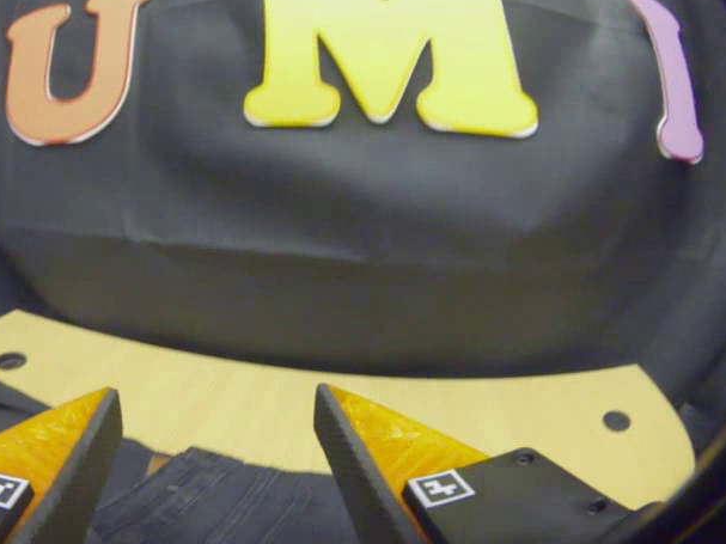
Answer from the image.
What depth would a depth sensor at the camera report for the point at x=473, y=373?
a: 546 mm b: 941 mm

a

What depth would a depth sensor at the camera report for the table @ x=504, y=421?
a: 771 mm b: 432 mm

b

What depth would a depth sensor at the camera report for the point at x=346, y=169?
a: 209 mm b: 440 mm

b

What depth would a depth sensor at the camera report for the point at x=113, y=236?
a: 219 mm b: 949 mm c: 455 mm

c

